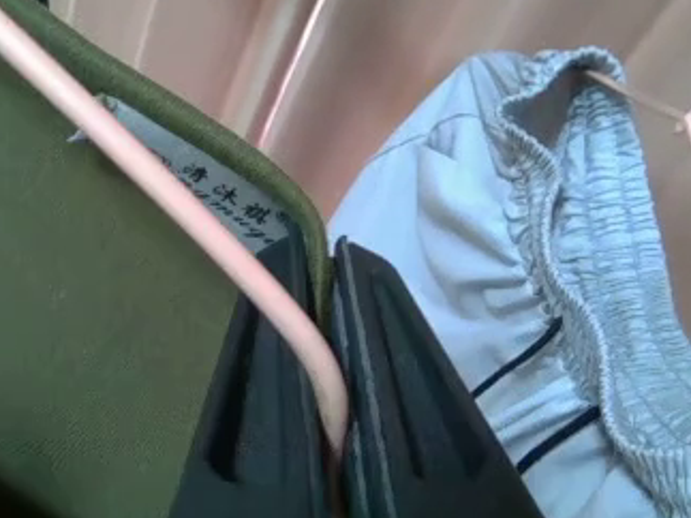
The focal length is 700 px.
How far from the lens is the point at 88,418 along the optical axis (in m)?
0.162

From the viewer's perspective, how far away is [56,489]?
169 millimetres

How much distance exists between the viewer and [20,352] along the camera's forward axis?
16.2cm

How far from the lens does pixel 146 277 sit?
0.150 meters

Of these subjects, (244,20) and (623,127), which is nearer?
(623,127)

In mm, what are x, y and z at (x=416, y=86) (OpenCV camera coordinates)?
(66, -166, 698)

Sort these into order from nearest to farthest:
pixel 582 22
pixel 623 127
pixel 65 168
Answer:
pixel 65 168
pixel 623 127
pixel 582 22

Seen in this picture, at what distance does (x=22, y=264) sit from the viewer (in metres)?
0.156

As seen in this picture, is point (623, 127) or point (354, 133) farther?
point (354, 133)

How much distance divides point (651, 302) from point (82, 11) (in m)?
0.783

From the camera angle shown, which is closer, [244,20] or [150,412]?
[150,412]

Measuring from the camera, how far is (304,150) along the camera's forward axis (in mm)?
781

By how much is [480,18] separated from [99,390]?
56.8 cm

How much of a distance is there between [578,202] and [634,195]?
25 millimetres

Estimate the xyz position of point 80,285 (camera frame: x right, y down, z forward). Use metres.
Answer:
(-0.061, 0.006, 0.154)

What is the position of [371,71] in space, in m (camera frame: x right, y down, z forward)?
(0.023, -0.182, 0.698)

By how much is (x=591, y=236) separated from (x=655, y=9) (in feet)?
0.986

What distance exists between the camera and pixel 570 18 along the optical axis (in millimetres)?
602

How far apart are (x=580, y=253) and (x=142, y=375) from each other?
0.842 feet

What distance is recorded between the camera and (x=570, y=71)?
0.373m

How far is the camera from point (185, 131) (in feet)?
0.415

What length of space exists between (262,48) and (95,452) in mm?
654

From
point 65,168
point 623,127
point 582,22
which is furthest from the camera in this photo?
point 582,22
